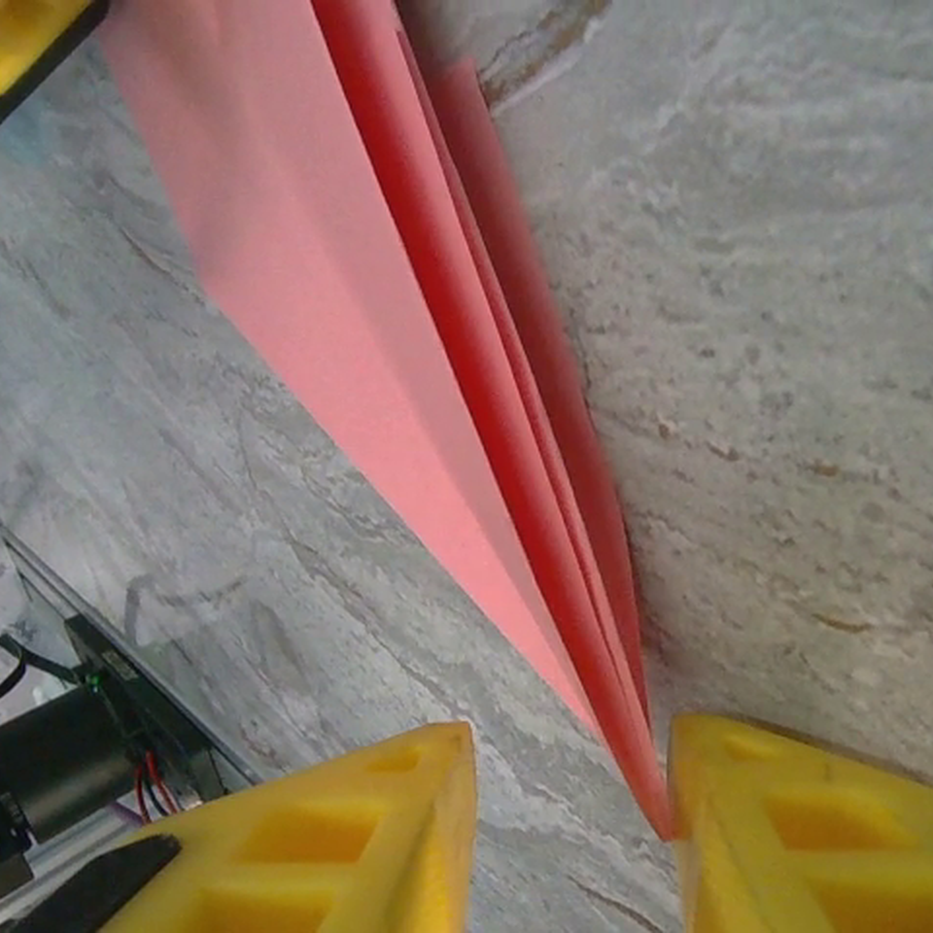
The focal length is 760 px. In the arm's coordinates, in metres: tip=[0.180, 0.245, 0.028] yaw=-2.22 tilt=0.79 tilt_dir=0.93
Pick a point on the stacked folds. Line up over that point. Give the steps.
Stacked folds: at (331, 255)
Spot straight below the gripper: (613, 722)
Gap right in the picture ≈ -0.060 m
Gap up in the picture ≈ 0.052 m
Picture right, in the arm's axes = (cos(yaw), sin(yaw)) = (cos(-2.22), sin(-2.22)) = (-0.605, -0.797)
Picture up, in the arm's axes = (-sin(yaw), cos(yaw)) = (0.797, -0.605)
Move = gap right × picture right + gap up × picture up = -0.060 × (-0.605, -0.797) + 0.052 × (0.797, -0.605) = (0.078, 0.016) m
Target = tip + move = (0.180, 0.245) + (0.078, 0.016) = (0.258, 0.261) m
Length of the move = √(0.078² + 0.016²) = 0.080 m
Lined up before the move (within 0.02 m)? 0.080 ≥ 0.02, so no
